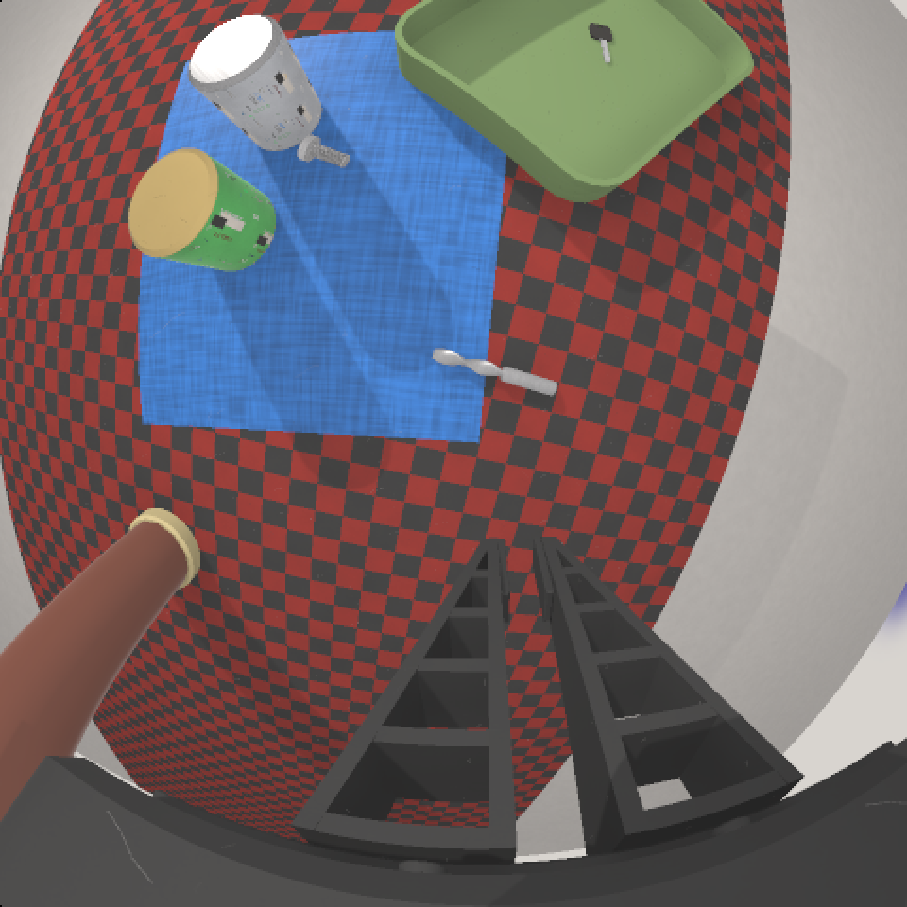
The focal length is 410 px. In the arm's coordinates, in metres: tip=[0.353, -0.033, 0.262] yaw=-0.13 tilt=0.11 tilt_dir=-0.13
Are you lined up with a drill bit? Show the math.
Drill bit: at (496, 371)
Where the gripper would land: (467, 410)
Offset right in the picture ≈ 0.023 m
Offset up in the picture ≈ 0.033 m
Picture right, in the arm's axes = (cos(yaw), sin(yaw)) = (cos(-0.13), sin(-0.13)) = (0.992, -0.130)
Picture up, in the arm's axes = (-sin(yaw), cos(yaw)) = (0.130, 0.992)
Move = offset right × picture right + offset up × picture up = 0.023 × (0.992, -0.130) + 0.033 × (0.130, 0.992) = (0.027, 0.030) m
New position = tip + move = (0.353, -0.033) + (0.027, 0.030) = (0.380, -0.003) m
Length of the move = √(0.027² + 0.030²) = 0.040 m
Lined up (within 0.02 m)? 0.040 ≥ 0.02, so no
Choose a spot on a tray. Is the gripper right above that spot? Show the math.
Tray: at (573, 80)
Where the gripper would land: (467, 410)
Offset right in the picture ≈ 0.100 m
Offset up in the picture ≈ 0.307 m
Picture right, in the arm's axes = (cos(yaw), sin(yaw)) = (cos(-0.13), sin(-0.13)) = (0.992, -0.130)
Picture up, in the arm's axes = (-sin(yaw), cos(yaw)) = (0.130, 0.992)
Move = offset right × picture right + offset up × picture up = 0.100 × (0.992, -0.130) + 0.307 × (0.130, 0.992) = (0.139, 0.292) m
New position = tip + move = (0.353, -0.033) + (0.139, 0.292) = (0.492, 0.259) m
Length of the move = √(0.139² + 0.292²) = 0.323 m
Lined up (within 0.02 m)? 0.323 ≥ 0.02, so no
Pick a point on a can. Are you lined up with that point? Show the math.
Can: at (201, 214)
Where the gripper would land: (467, 410)
Offset right in the picture ≈ -0.162 m
Offset up in the picture ≈ 0.152 m
Picture right, in the arm's axes = (cos(yaw), sin(yaw)) = (cos(-0.13), sin(-0.13)) = (0.992, -0.130)
Picture up, in the arm's axes = (-sin(yaw), cos(yaw)) = (0.130, 0.992)
Move = offset right × picture right + offset up × picture up = -0.162 × (0.992, -0.130) + 0.152 × (0.130, 0.992) = (-0.141, 0.172) m
New position = tip + move = (0.353, -0.033) + (-0.141, 0.172) = (0.212, 0.139) m
Length of the move = √((-0.141)² + 0.172²) = 0.222 m
Lined up (within 0.02 m)? 0.222 ≥ 0.02, so no
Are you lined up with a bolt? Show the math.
Bolt: at (318, 152)
Where the gripper would land: (467, 410)
Offset right in the picture ≈ -0.115 m
Offset up in the picture ≈ 0.223 m
Picture right, in the arm's axes = (cos(yaw), sin(yaw)) = (cos(-0.13), sin(-0.13)) = (0.992, -0.130)
Picture up, in the arm's axes = (-sin(yaw), cos(yaw)) = (0.130, 0.992)
Move = offset right × picture right + offset up × picture up = -0.115 × (0.992, -0.130) + 0.223 × (0.130, 0.992) = (-0.085, 0.236) m
New position = tip + move = (0.353, -0.033) + (-0.085, 0.236) = (0.268, 0.203) m
Length of the move = √((-0.085)² + 0.236²) = 0.251 m
Lined up (within 0.02 m)? 0.251 ≥ 0.02, so no
